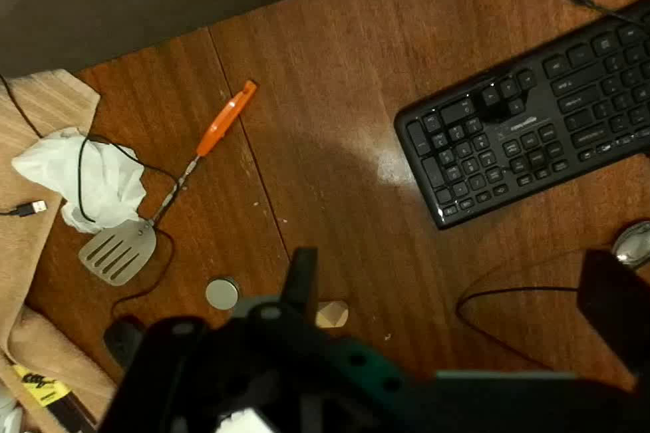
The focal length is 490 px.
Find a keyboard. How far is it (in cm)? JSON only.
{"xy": [524, 132], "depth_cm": 50.4}
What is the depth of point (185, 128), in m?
0.559
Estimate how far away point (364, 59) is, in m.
0.512
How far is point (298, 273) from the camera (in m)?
0.136
